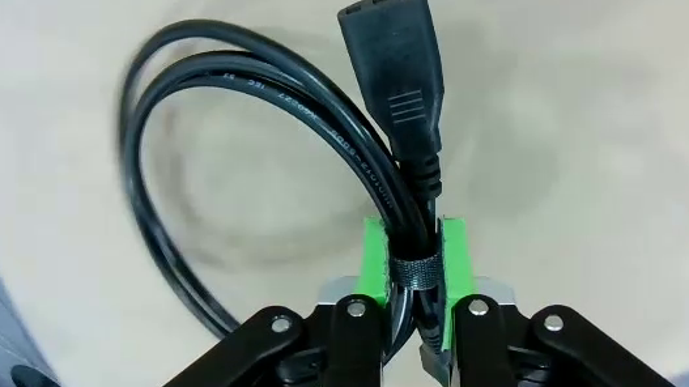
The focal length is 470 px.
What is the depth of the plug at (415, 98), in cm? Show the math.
True size ≈ 2.0 cm
Edges: (368, 112), (444, 91)
Size in the image = √((444 - 368)² + (112 - 91)²) = 79 px
Distance = focal length · true size / size in the image = 470 · 2.0 / 79 = 11.9 cm
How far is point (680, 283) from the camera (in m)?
0.277
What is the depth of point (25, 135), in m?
0.199
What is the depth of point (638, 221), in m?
0.250
